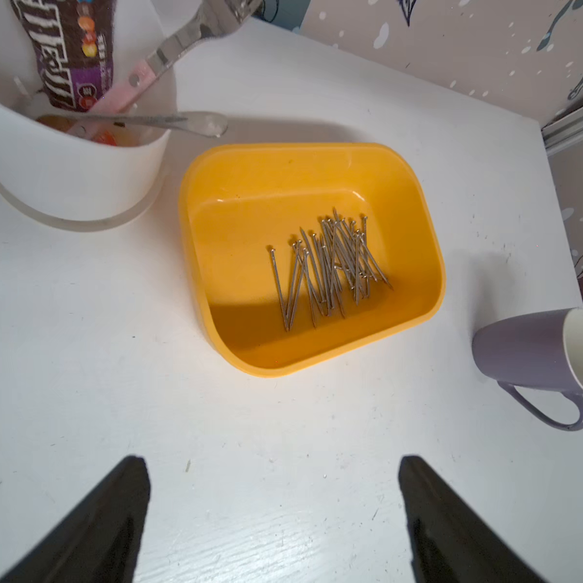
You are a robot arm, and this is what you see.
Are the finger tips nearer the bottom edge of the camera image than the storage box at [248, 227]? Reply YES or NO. YES
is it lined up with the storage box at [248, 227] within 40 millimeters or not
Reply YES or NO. YES
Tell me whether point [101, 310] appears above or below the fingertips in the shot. above
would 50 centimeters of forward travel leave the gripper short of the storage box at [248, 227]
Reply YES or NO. NO
